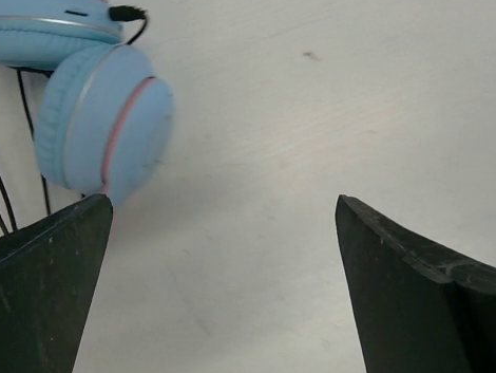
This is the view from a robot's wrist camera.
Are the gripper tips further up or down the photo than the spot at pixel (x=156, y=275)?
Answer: up
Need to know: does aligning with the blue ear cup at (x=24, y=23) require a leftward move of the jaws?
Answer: yep
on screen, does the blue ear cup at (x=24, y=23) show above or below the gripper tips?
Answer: above
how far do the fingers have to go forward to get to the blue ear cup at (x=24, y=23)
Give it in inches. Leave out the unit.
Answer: 4.2
